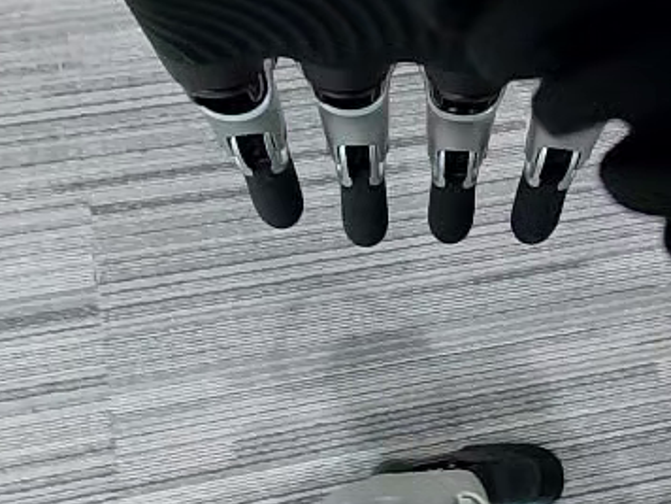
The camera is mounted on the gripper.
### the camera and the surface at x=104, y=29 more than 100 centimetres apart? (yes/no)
no

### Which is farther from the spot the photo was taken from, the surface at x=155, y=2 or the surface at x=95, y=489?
the surface at x=95, y=489

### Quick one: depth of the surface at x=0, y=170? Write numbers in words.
fifty-eight centimetres

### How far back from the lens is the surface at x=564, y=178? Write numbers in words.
sixteen centimetres

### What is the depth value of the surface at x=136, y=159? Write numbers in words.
fifty-eight centimetres

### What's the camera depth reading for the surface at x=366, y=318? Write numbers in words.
fifty-four centimetres

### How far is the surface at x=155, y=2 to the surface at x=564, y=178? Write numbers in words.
eleven centimetres

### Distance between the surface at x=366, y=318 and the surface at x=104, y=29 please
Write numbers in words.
thirty-eight centimetres

